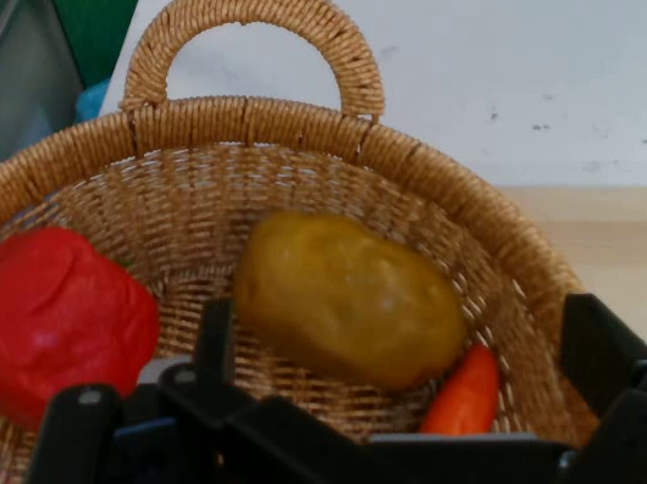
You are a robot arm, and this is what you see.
will need to grip the yellowish-brown potato at (x=349, y=296), how wide is it
Give it in inches. Roughly is fine. Spell it out. Two inches.
I need the length of the yellowish-brown potato at (x=349, y=296). Give it in inches. Roughly is fine. Spell it out. Four inches.
Could you estimate how far the yellowish-brown potato at (x=349, y=296) is from the camera? Give it in inches. Roughly is fine. Spell it out. Eleven inches.
